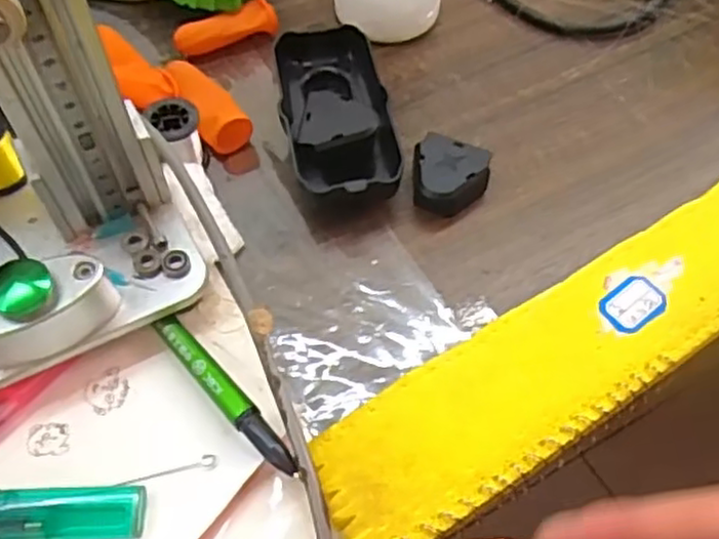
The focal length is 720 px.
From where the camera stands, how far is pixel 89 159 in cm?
29.0

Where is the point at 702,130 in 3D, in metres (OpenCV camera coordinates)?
(0.185, -0.075, 0.385)

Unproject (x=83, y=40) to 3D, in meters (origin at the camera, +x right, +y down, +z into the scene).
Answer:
(-0.095, -0.079, 0.251)

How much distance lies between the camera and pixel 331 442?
282 mm

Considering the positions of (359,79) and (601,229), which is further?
(359,79)

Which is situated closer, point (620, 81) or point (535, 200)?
point (535, 200)

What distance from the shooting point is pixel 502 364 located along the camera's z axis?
0.299 meters

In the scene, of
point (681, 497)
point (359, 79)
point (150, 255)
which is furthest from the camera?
point (359, 79)

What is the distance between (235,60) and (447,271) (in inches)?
7.01

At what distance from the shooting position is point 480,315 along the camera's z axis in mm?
328

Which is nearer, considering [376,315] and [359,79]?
[376,315]

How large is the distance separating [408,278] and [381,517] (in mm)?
115

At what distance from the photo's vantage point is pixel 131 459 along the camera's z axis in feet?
0.954

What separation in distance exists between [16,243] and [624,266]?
0.885 feet

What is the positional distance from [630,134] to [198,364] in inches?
9.99

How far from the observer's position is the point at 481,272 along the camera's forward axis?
0.341m

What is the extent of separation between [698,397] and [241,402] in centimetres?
98.0

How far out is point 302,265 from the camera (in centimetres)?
34.1

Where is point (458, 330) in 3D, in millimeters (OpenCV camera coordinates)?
(45, 28, 324)

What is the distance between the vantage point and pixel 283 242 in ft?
1.142

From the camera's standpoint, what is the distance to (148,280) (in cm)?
31.0

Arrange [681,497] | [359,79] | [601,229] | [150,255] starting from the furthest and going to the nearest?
[359,79] > [601,229] > [150,255] > [681,497]

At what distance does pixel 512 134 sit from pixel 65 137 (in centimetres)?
22.3
